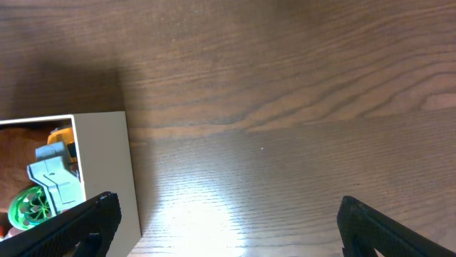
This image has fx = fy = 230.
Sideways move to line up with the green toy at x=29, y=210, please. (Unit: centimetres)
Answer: left 22.6
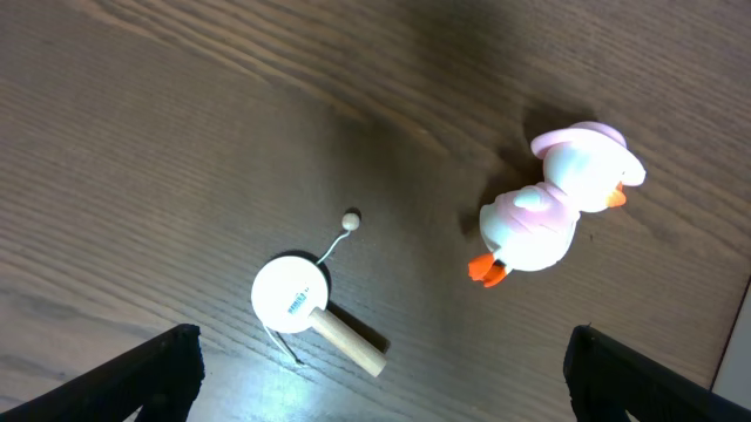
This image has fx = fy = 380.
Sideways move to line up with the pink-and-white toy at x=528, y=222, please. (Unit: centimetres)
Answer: right 8.8
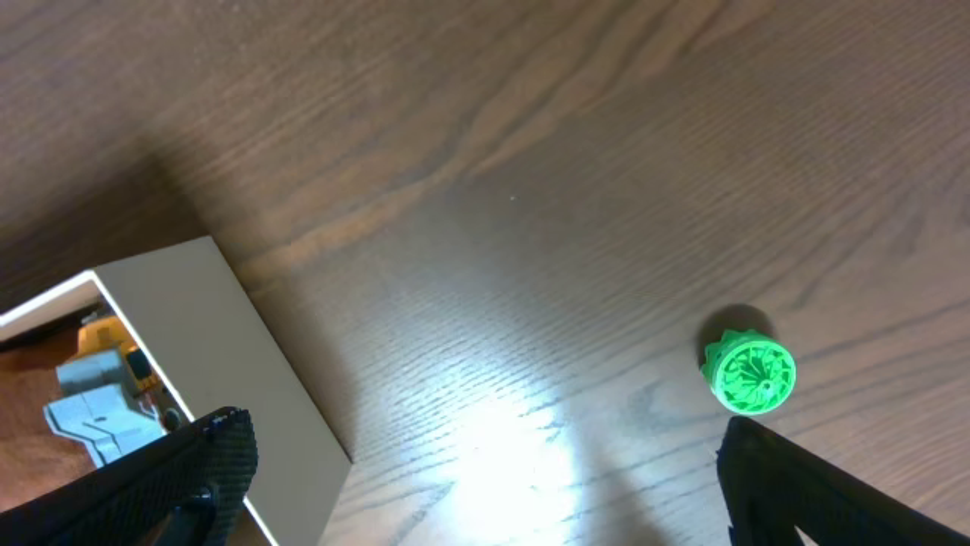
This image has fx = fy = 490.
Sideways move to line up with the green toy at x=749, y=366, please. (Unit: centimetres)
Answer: right 16.8
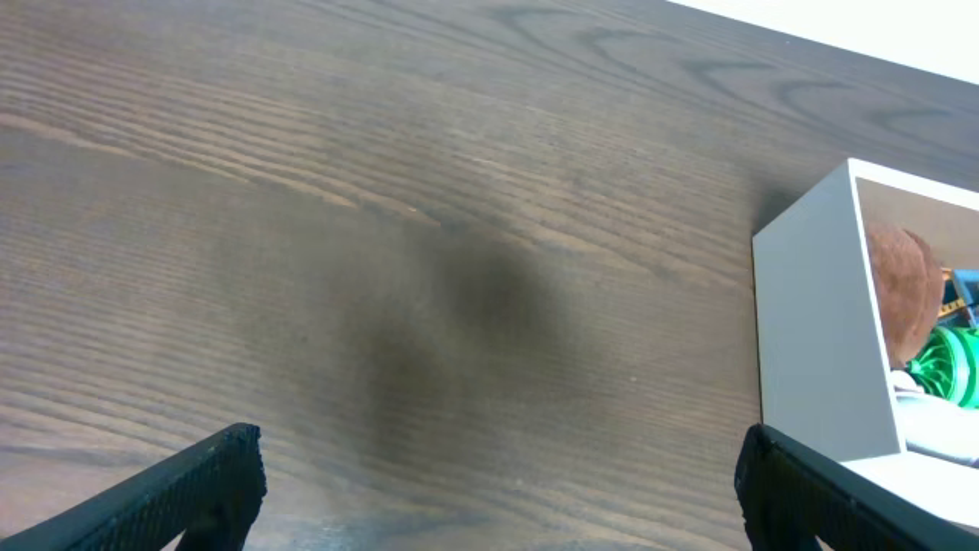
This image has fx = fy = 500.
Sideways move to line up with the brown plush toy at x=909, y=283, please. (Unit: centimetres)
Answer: right 25.2
